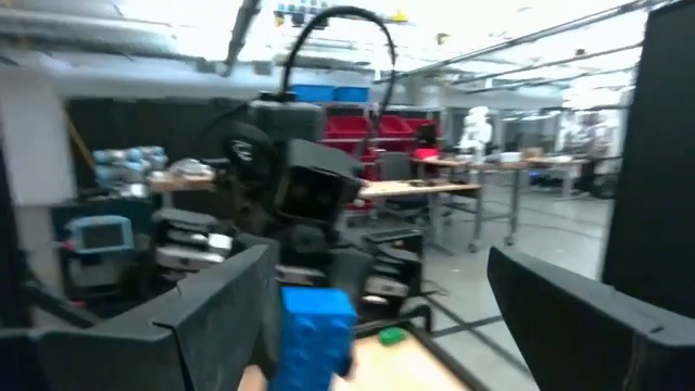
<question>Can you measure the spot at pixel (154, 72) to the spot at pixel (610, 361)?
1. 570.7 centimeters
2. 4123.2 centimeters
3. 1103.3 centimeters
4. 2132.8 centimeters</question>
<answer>1</answer>
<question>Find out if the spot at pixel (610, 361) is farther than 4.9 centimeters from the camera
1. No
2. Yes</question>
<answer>2</answer>
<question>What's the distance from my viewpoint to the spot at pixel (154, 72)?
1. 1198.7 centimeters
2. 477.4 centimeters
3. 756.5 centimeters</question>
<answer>2</answer>
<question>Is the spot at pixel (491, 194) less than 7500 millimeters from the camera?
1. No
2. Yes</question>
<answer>2</answer>
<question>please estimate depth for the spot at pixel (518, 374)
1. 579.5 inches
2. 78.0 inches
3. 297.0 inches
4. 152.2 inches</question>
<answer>2</answer>
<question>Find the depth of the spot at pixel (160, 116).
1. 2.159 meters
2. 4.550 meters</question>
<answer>2</answer>
